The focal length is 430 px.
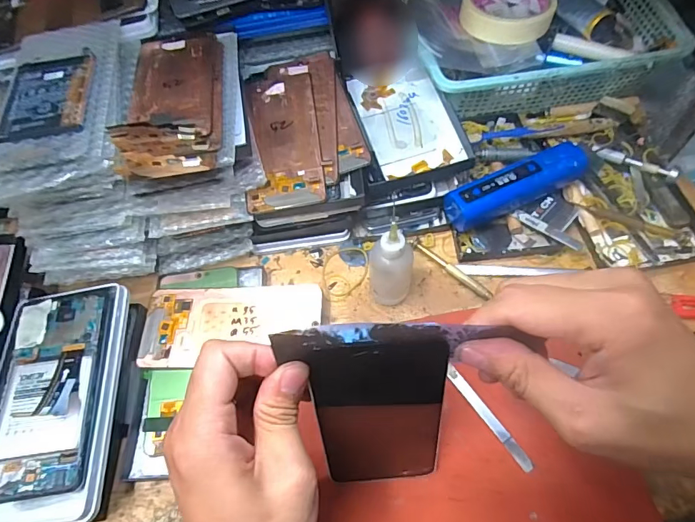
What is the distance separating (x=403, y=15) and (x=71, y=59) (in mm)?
305

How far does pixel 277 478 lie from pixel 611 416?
0.15 m

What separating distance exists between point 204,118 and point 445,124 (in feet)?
0.75

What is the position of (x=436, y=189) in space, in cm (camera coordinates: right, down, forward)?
(8.8, -7.0, 42.6)

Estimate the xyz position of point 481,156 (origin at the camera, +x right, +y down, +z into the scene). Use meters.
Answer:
(0.135, -0.105, 0.439)

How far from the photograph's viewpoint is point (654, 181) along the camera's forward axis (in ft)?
1.38

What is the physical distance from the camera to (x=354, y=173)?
38.5 cm

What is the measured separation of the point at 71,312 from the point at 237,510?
270 mm

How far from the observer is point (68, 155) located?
31.2 cm

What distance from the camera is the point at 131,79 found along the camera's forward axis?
15.00 inches

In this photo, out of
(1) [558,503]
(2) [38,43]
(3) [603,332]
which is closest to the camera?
(3) [603,332]

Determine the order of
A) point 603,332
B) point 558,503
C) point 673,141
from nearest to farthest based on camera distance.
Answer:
point 603,332
point 558,503
point 673,141

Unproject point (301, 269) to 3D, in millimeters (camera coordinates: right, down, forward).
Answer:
(-45, 8, 424)

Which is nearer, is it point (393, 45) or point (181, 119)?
point (181, 119)

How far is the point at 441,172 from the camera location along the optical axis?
41.3 centimetres

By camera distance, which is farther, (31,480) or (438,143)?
(438,143)

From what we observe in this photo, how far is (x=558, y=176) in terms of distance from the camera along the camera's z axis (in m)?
0.40

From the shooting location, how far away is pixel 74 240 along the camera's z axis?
1.194 feet

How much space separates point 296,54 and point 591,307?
40.1 cm

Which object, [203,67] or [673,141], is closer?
[203,67]

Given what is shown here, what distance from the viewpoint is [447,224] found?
430 mm

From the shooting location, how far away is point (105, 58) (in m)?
0.36

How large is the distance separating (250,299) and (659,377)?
0.31m
